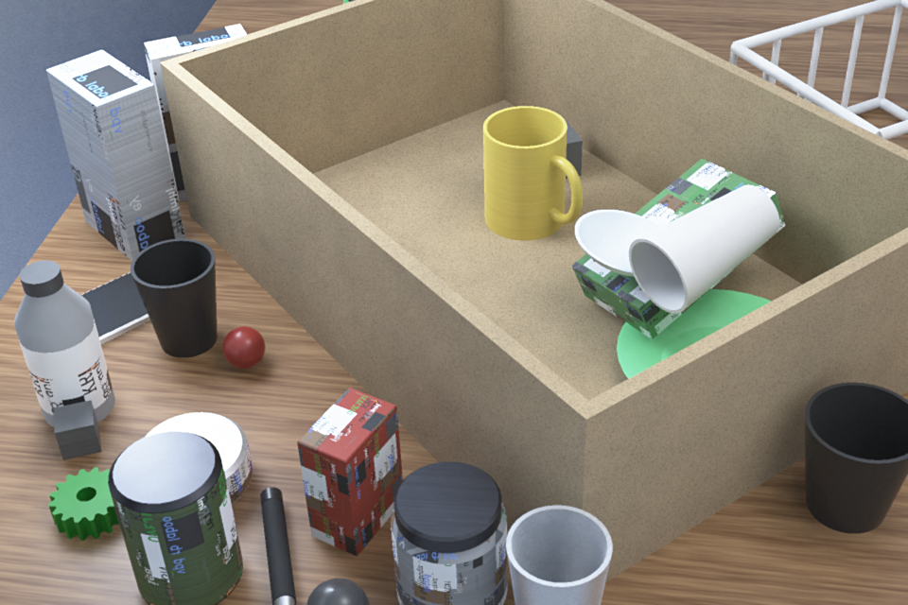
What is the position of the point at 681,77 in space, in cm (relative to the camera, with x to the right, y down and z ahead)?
(21.0, -20.8, 114.1)

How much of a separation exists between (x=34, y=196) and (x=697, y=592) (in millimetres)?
2027

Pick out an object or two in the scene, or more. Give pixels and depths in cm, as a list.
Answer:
- cup [181, 304]: 102.1 cm

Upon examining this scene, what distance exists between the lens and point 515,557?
77.9cm

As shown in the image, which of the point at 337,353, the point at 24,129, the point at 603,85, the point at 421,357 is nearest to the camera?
the point at 421,357

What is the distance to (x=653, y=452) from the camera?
2.657ft

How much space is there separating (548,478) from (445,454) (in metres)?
0.141

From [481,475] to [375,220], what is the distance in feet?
1.504

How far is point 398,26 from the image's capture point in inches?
49.68

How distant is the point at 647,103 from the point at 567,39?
123mm

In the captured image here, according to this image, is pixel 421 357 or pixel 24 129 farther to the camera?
pixel 24 129

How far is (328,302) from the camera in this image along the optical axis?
101.8 cm

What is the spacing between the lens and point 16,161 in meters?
2.657

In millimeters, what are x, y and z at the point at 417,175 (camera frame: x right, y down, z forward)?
(-38, -132, 1281)

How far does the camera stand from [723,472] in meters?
0.882

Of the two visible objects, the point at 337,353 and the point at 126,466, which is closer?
the point at 126,466

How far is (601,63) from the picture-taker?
48.50 inches

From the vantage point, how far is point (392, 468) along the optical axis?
0.891m
